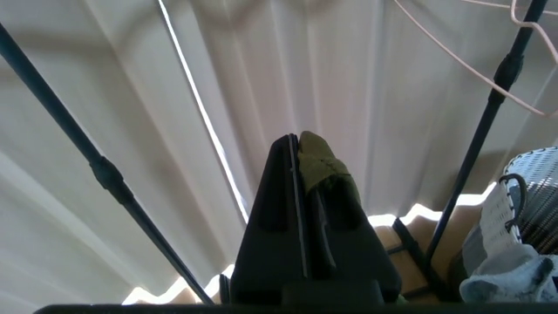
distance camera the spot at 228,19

about 557 millimetres

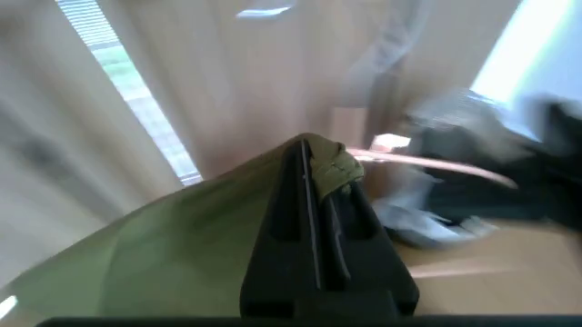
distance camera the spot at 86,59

about 587 millimetres

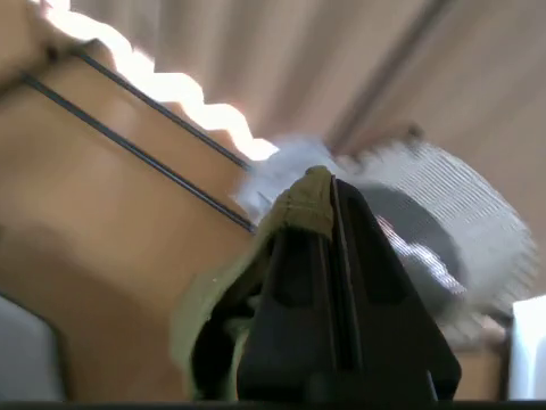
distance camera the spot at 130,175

about 911 millimetres

